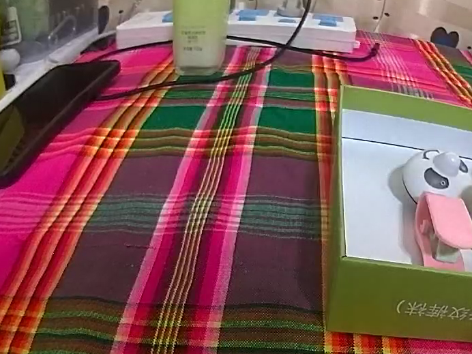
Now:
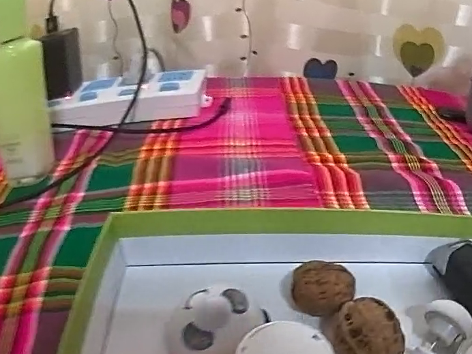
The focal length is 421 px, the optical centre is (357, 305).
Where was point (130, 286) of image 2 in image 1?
[347, 149]
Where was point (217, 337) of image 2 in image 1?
[451, 183]
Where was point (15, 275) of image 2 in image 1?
[212, 130]
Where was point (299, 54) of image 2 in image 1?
[428, 21]
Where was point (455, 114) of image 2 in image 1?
out of view
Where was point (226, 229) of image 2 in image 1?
[436, 119]
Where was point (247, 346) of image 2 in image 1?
out of view
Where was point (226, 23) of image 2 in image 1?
out of view
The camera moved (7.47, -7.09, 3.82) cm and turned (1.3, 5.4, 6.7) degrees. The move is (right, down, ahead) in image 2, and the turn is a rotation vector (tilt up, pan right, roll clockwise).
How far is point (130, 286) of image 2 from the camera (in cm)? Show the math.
Match in image 1: (347, 149)
Lens distortion: too large to triangulate
Depth ≈ 18.8 cm
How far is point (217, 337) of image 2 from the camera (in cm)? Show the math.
Match in image 1: (451, 183)
Lens distortion: too large to triangulate
Depth ≈ 15.8 cm
